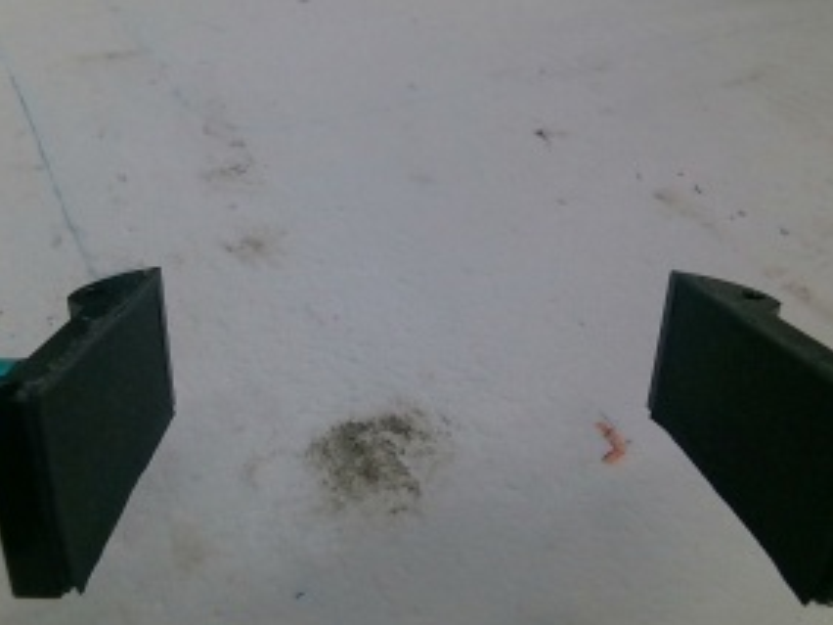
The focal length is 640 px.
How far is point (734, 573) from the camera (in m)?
0.128
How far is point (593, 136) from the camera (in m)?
0.248
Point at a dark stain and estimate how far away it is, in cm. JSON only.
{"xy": [373, 453], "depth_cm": 14.1}
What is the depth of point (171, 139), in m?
0.223
